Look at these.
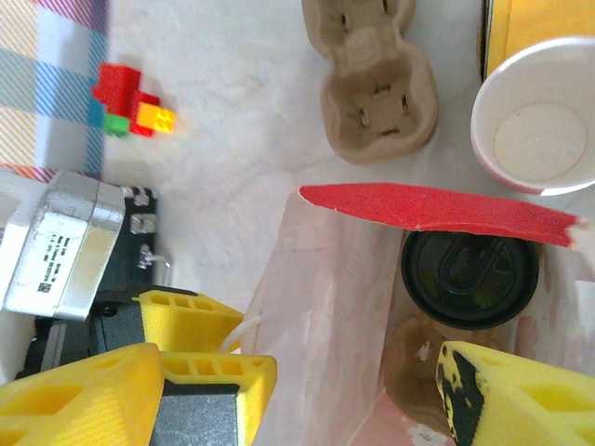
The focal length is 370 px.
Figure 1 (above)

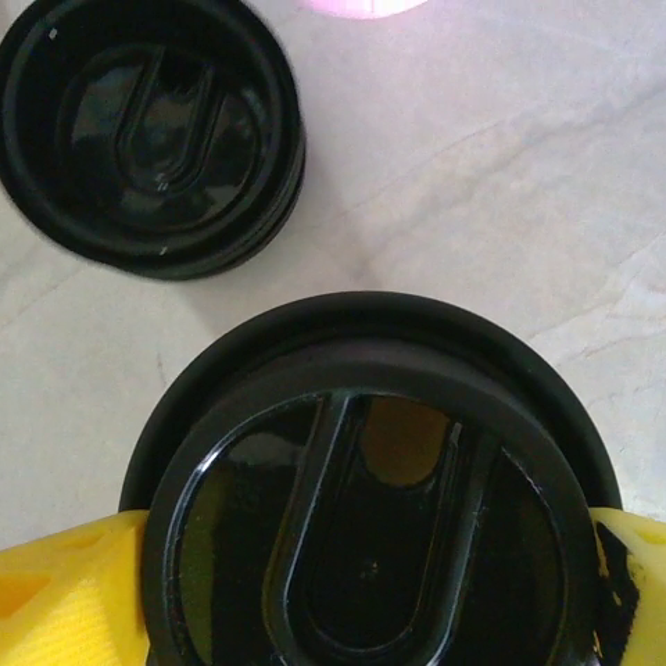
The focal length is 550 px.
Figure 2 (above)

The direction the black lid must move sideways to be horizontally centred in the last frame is right.
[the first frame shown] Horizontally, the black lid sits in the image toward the right.
